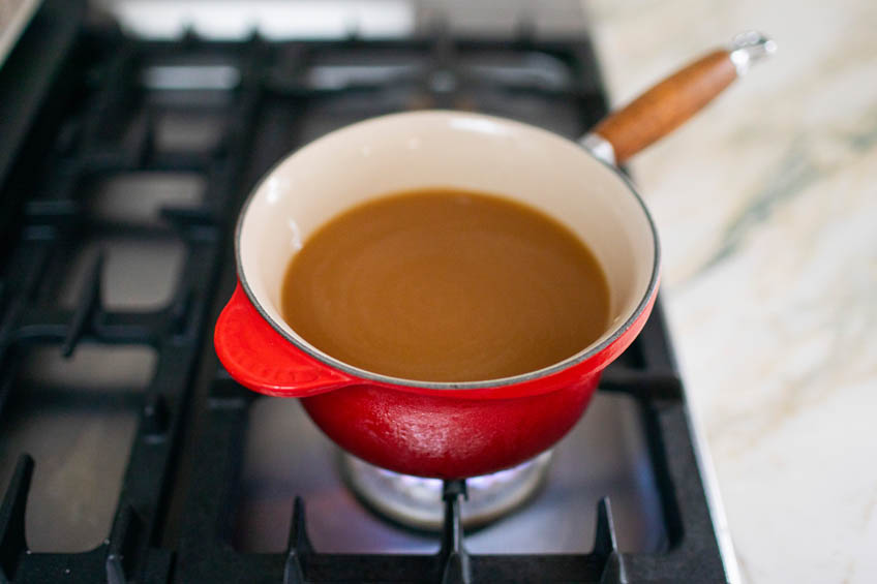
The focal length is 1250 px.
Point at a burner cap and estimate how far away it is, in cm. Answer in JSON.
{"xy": [428, 492], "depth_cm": 62.9}
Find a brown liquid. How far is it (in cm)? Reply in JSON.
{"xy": [447, 287], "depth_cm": 64.0}
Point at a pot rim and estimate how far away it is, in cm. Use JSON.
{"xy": [480, 382], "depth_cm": 52.9}
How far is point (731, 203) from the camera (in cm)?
79.5
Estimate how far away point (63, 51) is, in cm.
82.8
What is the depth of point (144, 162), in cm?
77.6
